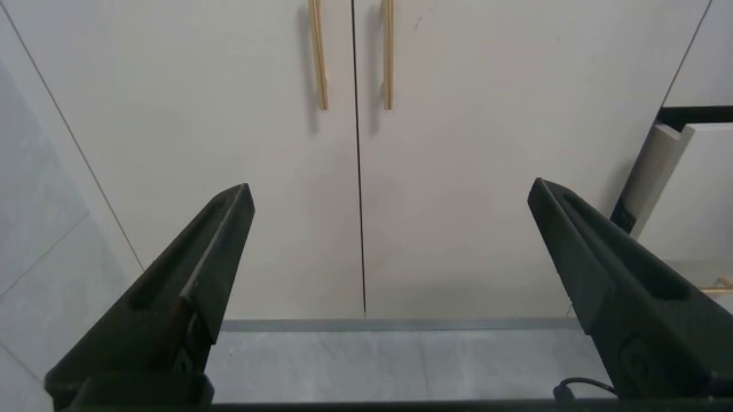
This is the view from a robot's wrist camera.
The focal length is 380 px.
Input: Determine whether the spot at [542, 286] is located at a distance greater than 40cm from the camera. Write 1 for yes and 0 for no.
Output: 1
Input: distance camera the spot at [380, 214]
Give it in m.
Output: 0.585m
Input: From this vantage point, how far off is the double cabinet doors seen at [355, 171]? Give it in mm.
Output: 538mm
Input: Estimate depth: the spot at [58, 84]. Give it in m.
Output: 0.470m
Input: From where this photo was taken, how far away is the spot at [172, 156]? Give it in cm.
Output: 52.6cm
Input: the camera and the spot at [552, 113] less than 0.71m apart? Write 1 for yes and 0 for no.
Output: 1
